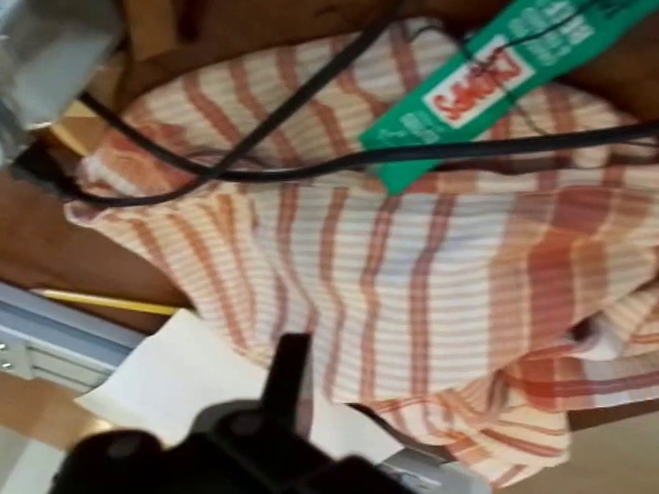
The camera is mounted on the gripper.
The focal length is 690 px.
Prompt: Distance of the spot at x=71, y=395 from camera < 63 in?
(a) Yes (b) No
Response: a

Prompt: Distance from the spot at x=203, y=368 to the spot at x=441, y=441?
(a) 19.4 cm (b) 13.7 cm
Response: a

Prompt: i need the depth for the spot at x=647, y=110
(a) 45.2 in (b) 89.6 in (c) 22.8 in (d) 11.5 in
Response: d

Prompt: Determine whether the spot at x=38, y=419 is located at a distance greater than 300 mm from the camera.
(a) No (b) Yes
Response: b

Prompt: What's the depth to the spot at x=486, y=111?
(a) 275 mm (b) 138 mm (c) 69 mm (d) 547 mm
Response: a

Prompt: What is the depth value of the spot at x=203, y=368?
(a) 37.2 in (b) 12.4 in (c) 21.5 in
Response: c

